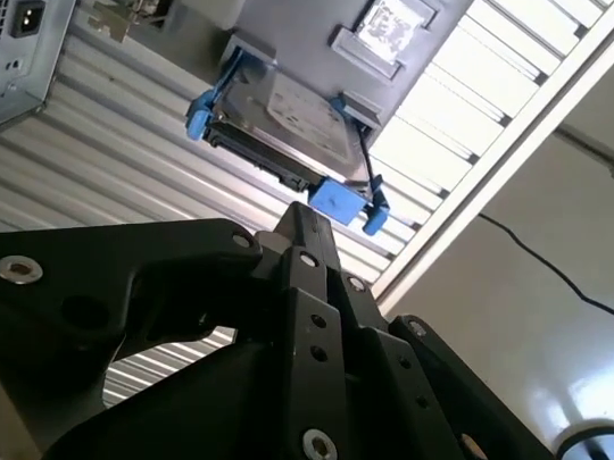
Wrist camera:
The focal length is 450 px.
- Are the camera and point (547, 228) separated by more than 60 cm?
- Yes.
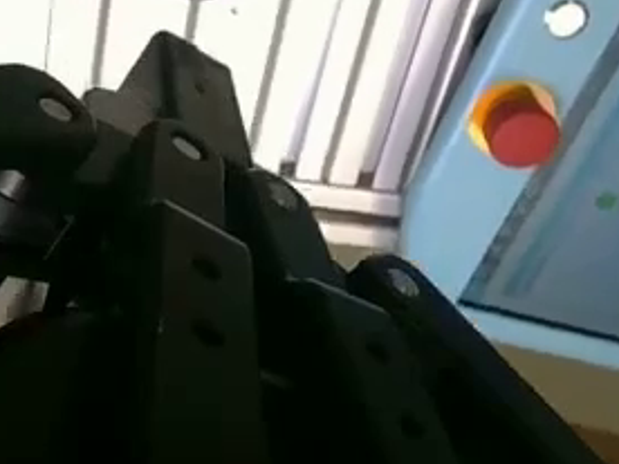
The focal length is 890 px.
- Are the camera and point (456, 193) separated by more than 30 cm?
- Yes.
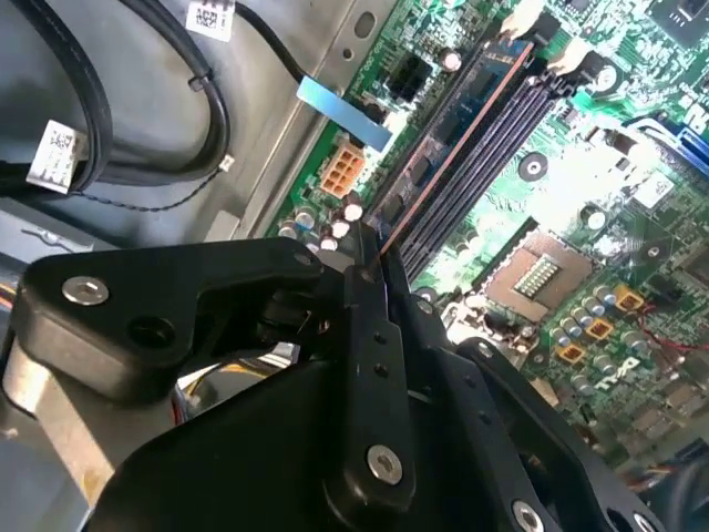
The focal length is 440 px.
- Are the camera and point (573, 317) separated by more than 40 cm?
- No.
